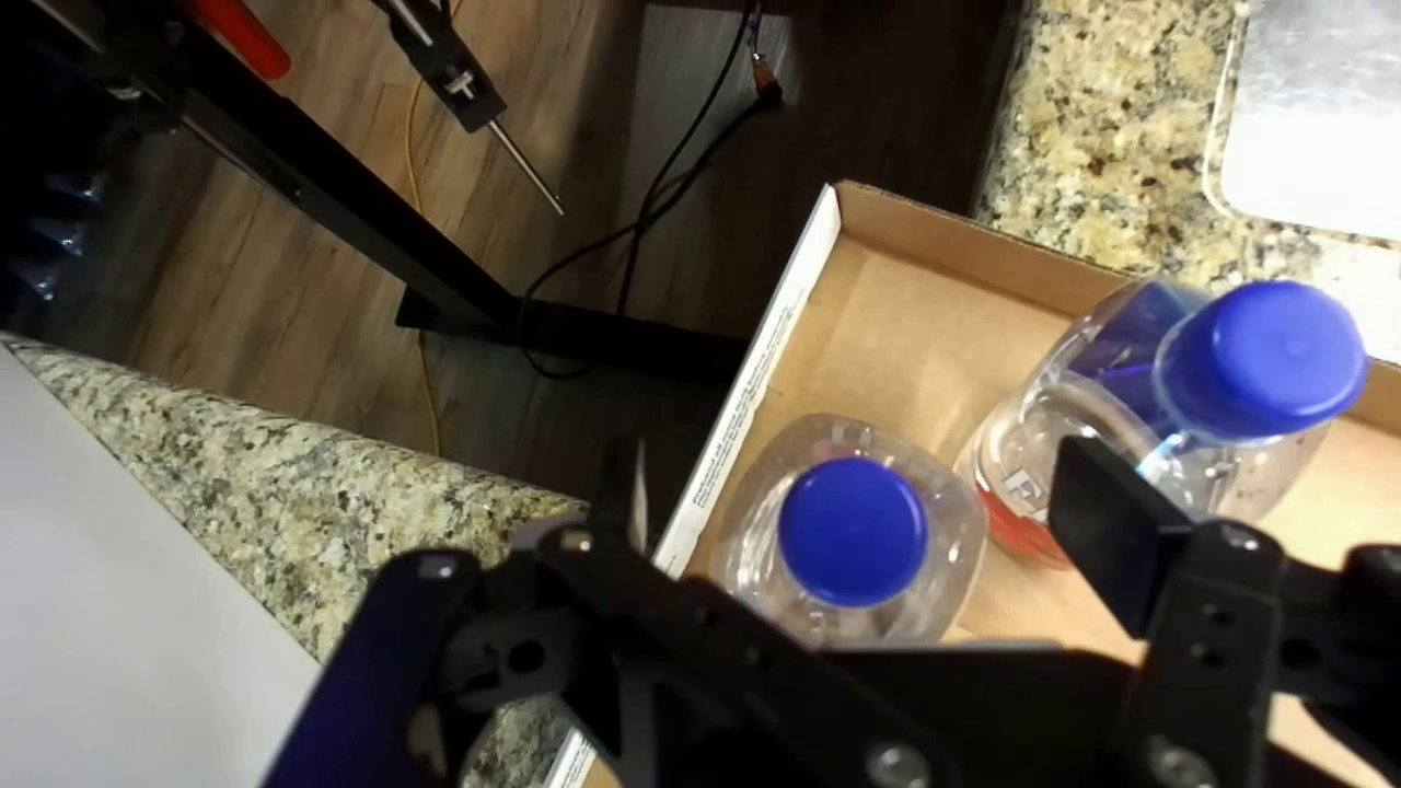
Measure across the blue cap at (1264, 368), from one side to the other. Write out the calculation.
Physical size: about 3.0 cm
Edges: (1231, 291), (1292, 432)
Apparent size = sqrt((1292 - 1231)^2 + (432 - 291)^2) = 154 px
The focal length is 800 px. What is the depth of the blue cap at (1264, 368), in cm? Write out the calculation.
Depth = focal length * physical size / apparent size = 800 * 3.0 / 154 = 15.6 cm
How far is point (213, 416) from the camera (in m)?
0.40
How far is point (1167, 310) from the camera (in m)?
0.20
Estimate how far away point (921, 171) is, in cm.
129.7
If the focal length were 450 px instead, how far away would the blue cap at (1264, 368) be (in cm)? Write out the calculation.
Depth = focal length * physical size / apparent size = 450 * 3.0 / 154 = 8.8 cm
